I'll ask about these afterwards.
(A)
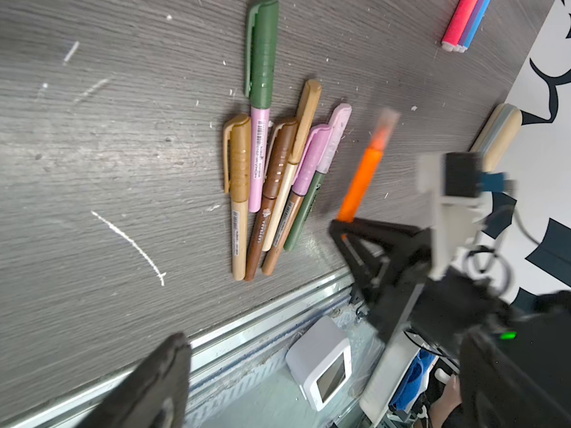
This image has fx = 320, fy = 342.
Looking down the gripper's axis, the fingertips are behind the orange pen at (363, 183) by 8.4 in.
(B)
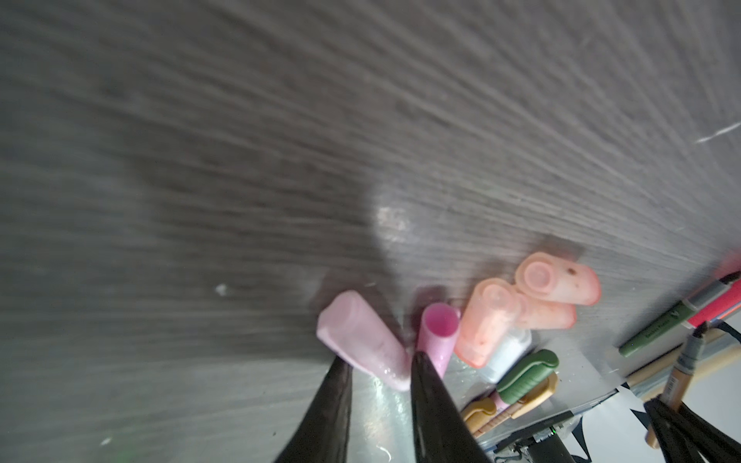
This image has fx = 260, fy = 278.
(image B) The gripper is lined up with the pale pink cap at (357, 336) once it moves 0.2 in to the left and 0.9 in up.
